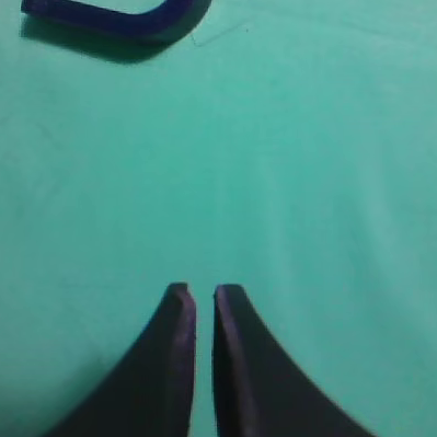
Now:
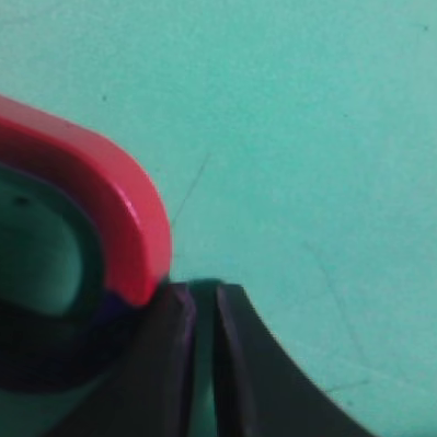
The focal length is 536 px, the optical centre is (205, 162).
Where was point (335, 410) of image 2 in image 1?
on the gripper
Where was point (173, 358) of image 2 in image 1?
on the gripper
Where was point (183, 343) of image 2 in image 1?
on the gripper
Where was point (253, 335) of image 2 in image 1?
on the gripper
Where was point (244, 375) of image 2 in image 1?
on the gripper
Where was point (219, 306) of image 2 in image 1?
on the gripper
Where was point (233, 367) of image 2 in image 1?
on the gripper
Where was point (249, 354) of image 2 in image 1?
on the gripper
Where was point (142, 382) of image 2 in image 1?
on the gripper
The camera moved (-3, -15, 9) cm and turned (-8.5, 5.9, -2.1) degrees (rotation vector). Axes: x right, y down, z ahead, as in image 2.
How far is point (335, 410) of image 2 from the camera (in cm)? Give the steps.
Same point in image 1: it moves with the camera, so can't triangulate
Depth by eye ≈ 7.2 cm
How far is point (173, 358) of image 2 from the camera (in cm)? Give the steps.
Same point in image 1: it moves with the camera, so can't triangulate
Depth by eye ≈ 8.3 cm
